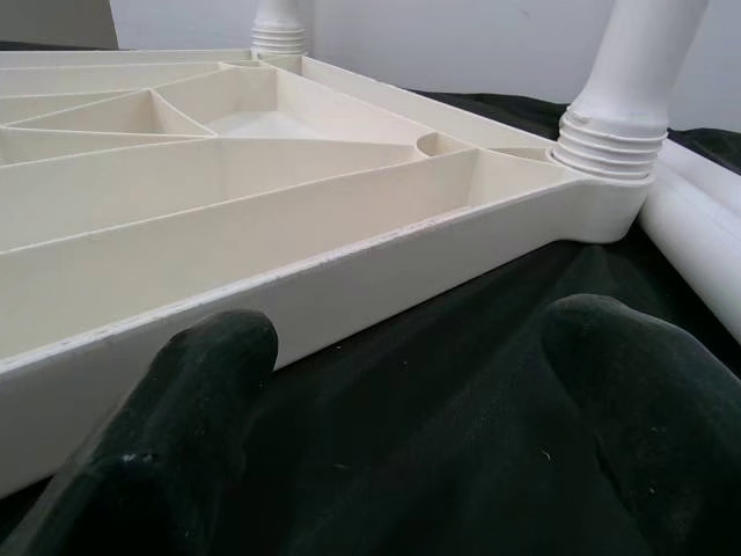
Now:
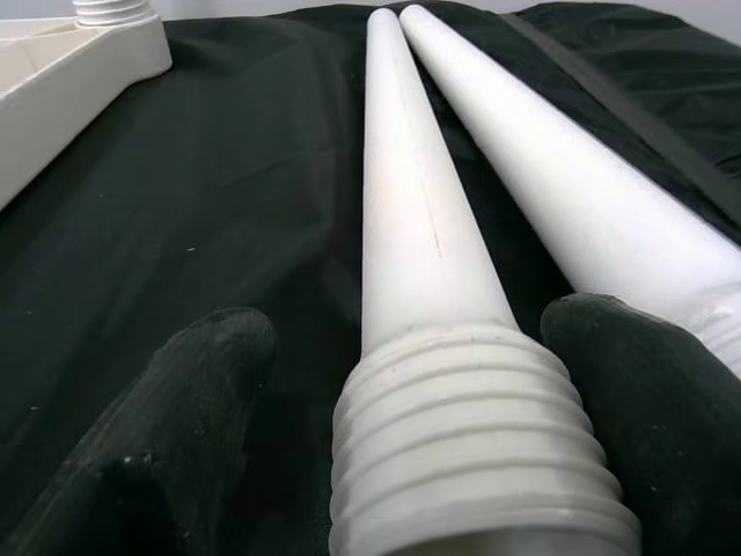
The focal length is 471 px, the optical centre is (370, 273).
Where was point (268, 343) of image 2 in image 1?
on the gripper
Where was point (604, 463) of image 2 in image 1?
on the gripper
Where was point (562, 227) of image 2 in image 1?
out of view
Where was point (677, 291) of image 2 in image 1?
out of view
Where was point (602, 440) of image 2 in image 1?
on the gripper
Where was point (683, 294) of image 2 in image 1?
out of view
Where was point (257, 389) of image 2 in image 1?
on the gripper
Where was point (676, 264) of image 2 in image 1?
out of view
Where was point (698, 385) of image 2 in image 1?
on the gripper
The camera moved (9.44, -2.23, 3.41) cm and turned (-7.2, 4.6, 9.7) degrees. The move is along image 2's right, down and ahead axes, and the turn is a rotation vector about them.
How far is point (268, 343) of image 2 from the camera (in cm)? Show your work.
Same point in image 1: it moves with the camera, so can't triangulate
Depth by eye: about 9.0 cm
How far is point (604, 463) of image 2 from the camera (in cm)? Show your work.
Same point in image 1: it moves with the camera, so can't triangulate
Depth by eye: about 6.8 cm
